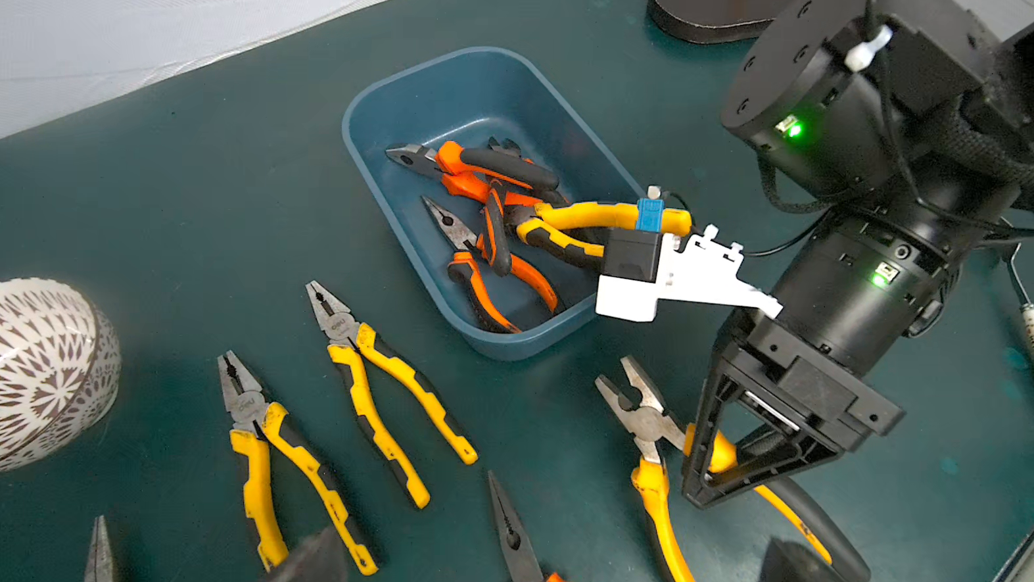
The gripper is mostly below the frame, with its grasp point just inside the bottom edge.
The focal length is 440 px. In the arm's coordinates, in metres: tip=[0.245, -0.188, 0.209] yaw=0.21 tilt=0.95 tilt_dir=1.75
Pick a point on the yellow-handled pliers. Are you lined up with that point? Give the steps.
Yellow-handled pliers: pixel (357, 343)
Spot straight below the gripper: (541, 563)
Error right in the image ≈ -0.135 m
Error up in the image ≈ 0.131 m
Image right, in the arm's axes = (cos(yaw), sin(yaw)) = (cos(0.21), sin(0.21)) = (0.978, 0.208)
Image up, in the arm's axes = (-sin(yaw), cos(yaw)) = (-0.208, 0.978)
Move = error right · image right + error up · image up = -0.135 · (0.978, 0.208) + 0.131 · (-0.208, 0.978) = (-0.159, 0.100) m
New position = tip + move = (0.245, -0.188) + (-0.159, 0.100) = (0.086, -0.088) m
Distance to move = √((-0.159)² + 0.100²) = 0.188 m
Lined up (within 0.02 m)? 0.188 ≥ 0.02, so no
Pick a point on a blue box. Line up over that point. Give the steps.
Blue box: pixel (479, 94)
Spot straight below the gripper: (541, 563)
Error right in the image ≈ -0.062 m
Error up in the image ≈ 0.357 m
Image right, in the arm's axes = (cos(yaw), sin(yaw)) = (cos(0.21), sin(0.21)) = (0.978, 0.208)
Image up, in the arm's axes = (-sin(yaw), cos(yaw)) = (-0.208, 0.978)
Move = error right · image right + error up · image up = -0.062 · (0.978, 0.208) + 0.357 · (-0.208, 0.978) = (-0.135, 0.336) m
New position = tip + move = (0.245, -0.188) + (-0.135, 0.336) = (0.110, 0.148) m
Distance to move = √((-0.135)² + 0.336²) = 0.362 m
Lined up before moving (within 0.02 m)? 0.362 ≥ 0.02, so no
